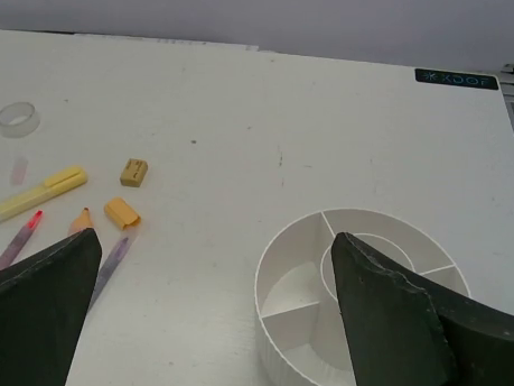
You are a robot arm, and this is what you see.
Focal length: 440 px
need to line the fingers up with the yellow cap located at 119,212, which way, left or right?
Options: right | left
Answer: left
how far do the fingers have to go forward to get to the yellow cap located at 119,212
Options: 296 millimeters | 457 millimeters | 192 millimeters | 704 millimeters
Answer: 192 millimeters
